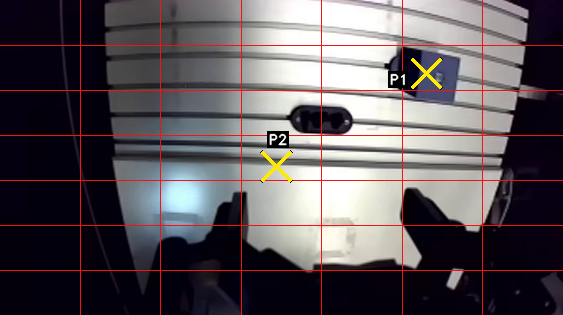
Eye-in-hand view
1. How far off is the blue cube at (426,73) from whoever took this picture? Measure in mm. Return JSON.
{"value_mm": 432}
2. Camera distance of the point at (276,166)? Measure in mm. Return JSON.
{"value_mm": 547}
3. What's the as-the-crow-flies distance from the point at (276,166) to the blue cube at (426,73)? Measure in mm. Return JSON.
{"value_mm": 290}
